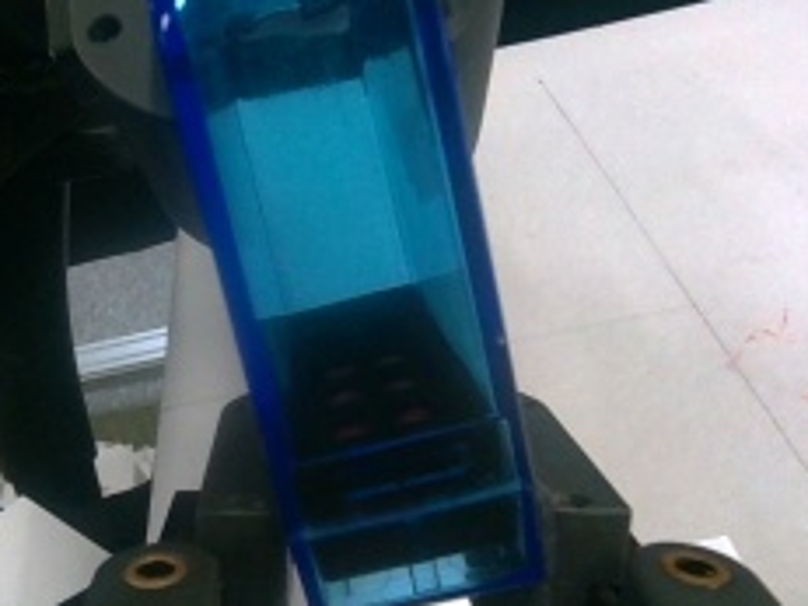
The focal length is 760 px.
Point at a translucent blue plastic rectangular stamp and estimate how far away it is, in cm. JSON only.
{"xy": [309, 64], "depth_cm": 7.5}
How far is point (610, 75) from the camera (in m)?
0.390
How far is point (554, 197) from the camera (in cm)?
32.8
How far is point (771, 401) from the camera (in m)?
0.233
